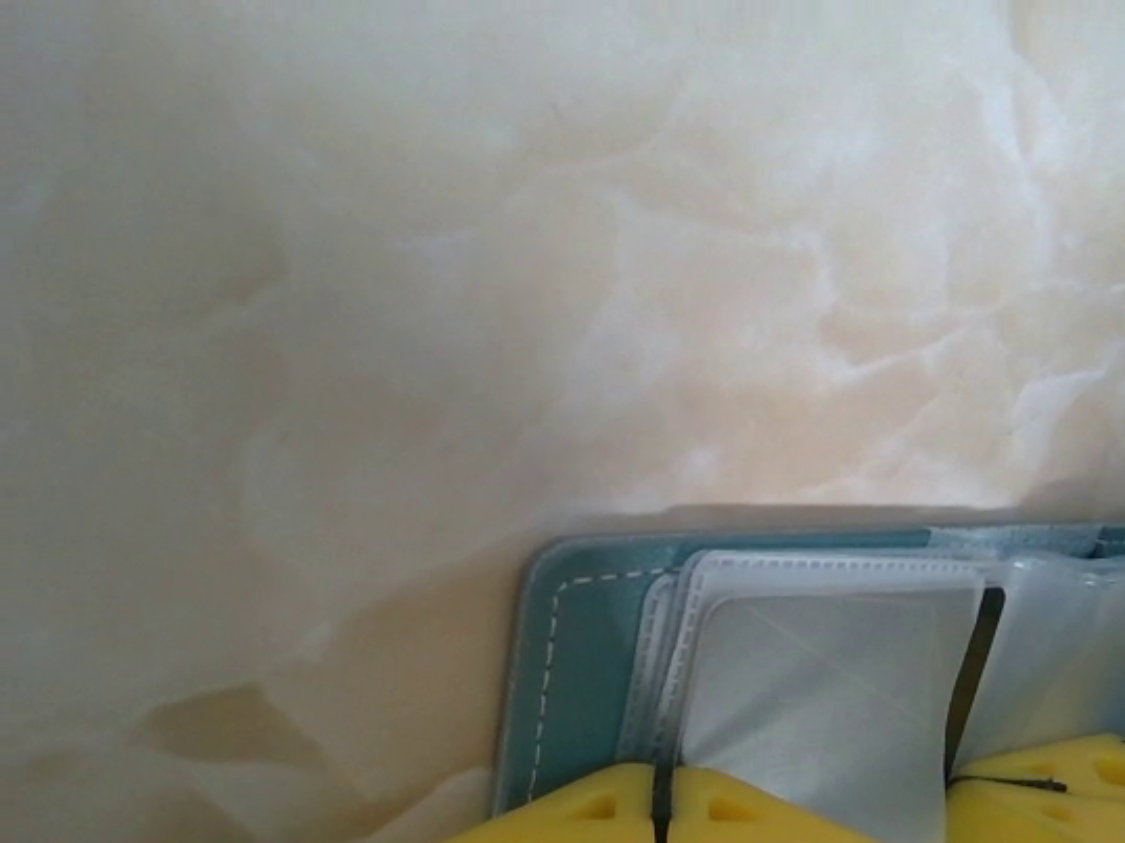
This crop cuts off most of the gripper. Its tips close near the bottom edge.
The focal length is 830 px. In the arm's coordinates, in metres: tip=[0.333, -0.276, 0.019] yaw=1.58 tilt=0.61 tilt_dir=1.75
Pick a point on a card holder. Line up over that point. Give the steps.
Card holder: pixel (567, 670)
Spot straight below the gripper: (632, 778)
Gap right in the picture ≈ -0.010 m
Gap up in the picture ≈ 0.019 m
Picture right, in the arm's axes = (cos(yaw), sin(yaw)) = (cos(1.58), sin(1.58)) = (-0.009, 1.000)
Picture up, in the arm's axes = (-sin(yaw), cos(yaw)) = (-1.000, -0.009)
Move = gap right × picture right + gap up × picture up = -0.010 × (-0.009, 1.000) + 0.019 × (-1.000, -0.009) = (-0.019, -0.010) m
Target = tip + move = (0.333, -0.276) + (-0.019, -0.010) = (0.314, -0.286) m
Length of the move = √((-0.019)² + (-0.010)²) = 0.021 m
Already lined up (within 0.02 m)? 0.021 ≥ 0.02, so no
